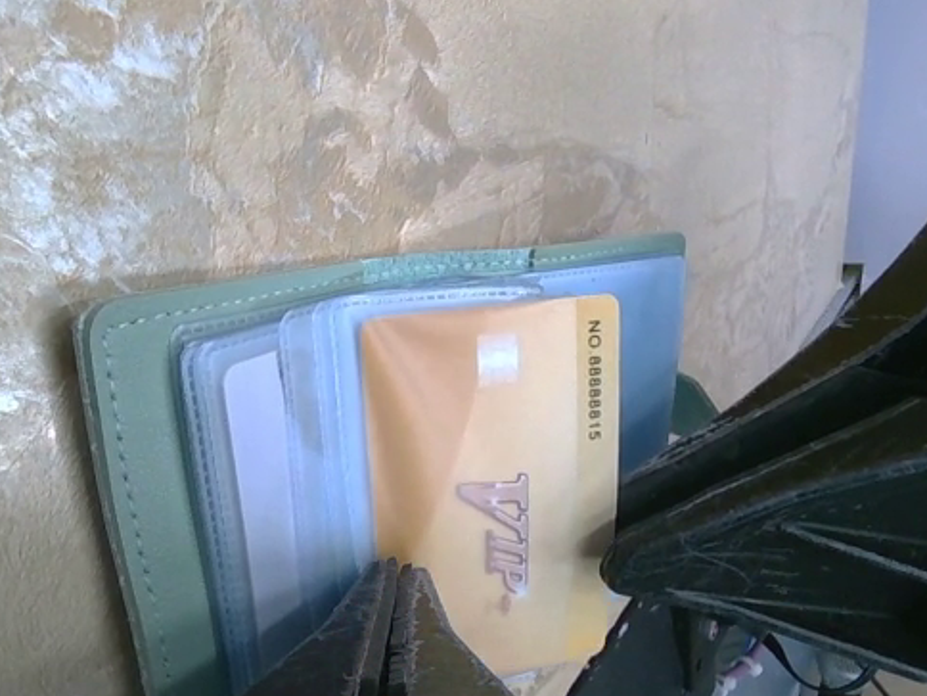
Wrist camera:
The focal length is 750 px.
Taken left-right from the claw, the pale card at pixel (255, 491) is located 0.8 inches left.
